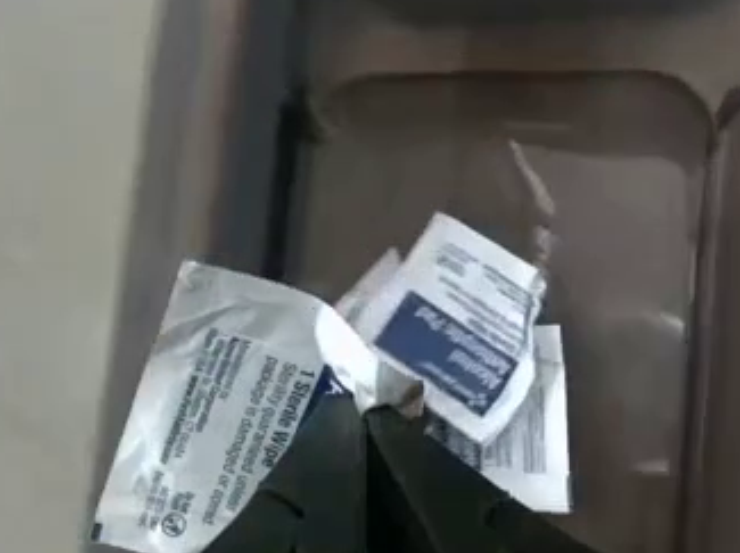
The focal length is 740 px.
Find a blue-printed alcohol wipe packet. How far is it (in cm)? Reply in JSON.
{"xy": [449, 312], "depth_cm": 20.8}
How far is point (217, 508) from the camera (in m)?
0.112
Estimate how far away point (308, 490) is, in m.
0.076
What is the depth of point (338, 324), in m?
0.108
